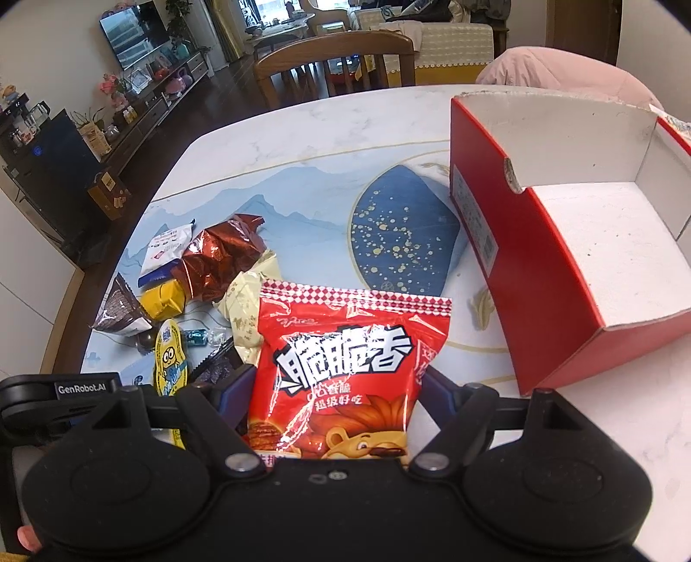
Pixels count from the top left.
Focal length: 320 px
Ranking the red snack bag at [346, 368] and the wooden chair at [333, 56] by depth, the farther comes out as the wooden chair.
Ranking the spot at pixel [345, 395] and the open red box at [540, 277] by depth, the farther comes out as the open red box at [540, 277].
Ranking the spot at pixel [499, 87] and the spot at pixel [309, 18] by depth, the farther comes out as the spot at pixel [309, 18].
Ranking the spot at pixel [338, 87] and the spot at pixel [325, 440] by depth, the farther comes out as the spot at pixel [338, 87].
Ranking the spot at pixel [370, 207] and the spot at pixel [371, 87] by depth, the farther comes out as the spot at pixel [371, 87].
From the wooden chair at [333, 56] to the open red box at [540, 277] it is 35 inches.
The straight-line distance between the spot at pixel [325, 440] and the spot at pixel [499, 87] is 23 inches.
